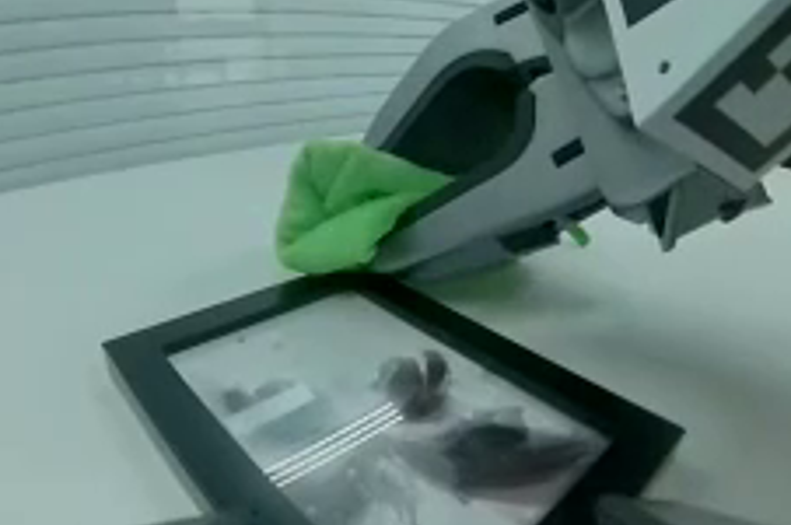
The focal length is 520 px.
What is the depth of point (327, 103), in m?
0.563
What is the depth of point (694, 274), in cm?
27.7
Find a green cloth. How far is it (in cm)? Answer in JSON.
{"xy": [341, 204], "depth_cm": 19.8}
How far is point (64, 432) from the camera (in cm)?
14.2
